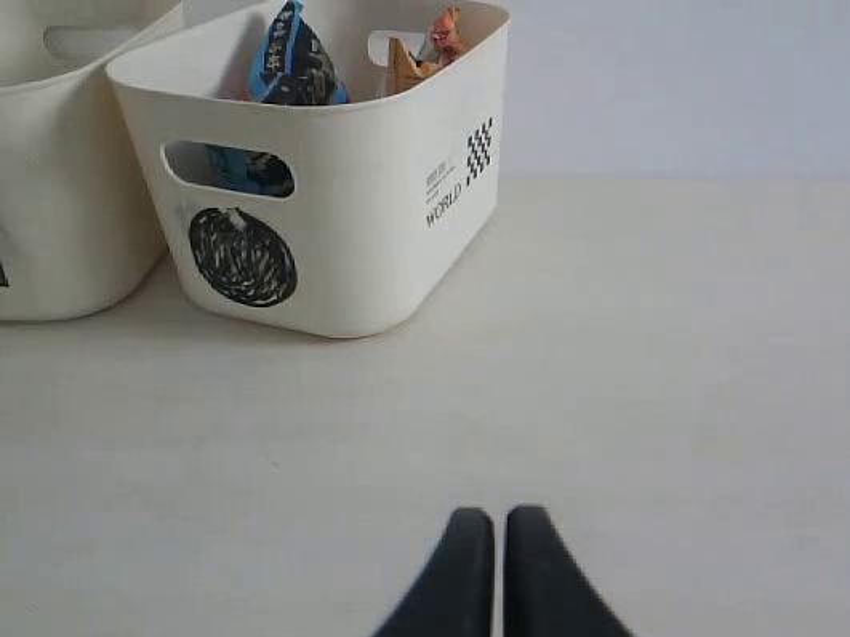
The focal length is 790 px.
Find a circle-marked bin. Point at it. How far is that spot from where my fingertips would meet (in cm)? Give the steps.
Where the fingertips would meet: at (506, 560), depth: about 12.0 cm
Circle-marked bin: at (340, 260), depth: about 42.9 cm
Forward = object depth - fingertip depth = 42.9 - 12.0 = 30.9 cm
Right of the fingertips: about -9.2 cm
Down from the fingertips: about -8.1 cm
Total distance = sqrt(forward^2 + right^2 + down^2) = sqrt(30.9^2 + (-9.2)^2 + (-8.1)^2) = 33.2 cm
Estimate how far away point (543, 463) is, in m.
0.38
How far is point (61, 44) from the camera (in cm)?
60.7
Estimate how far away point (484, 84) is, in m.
0.49
